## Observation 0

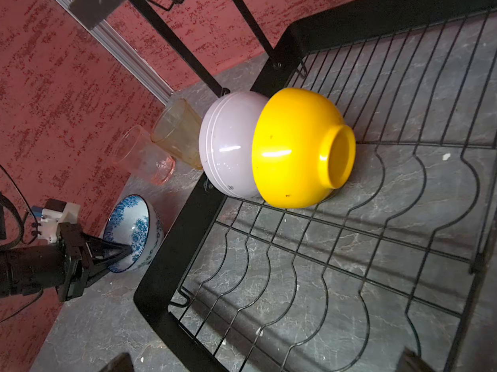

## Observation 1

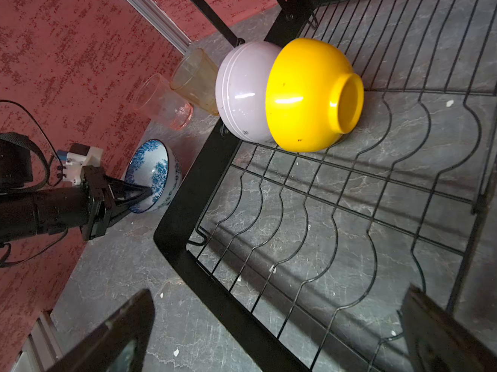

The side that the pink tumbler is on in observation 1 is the left.
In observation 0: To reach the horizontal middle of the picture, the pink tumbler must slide right.
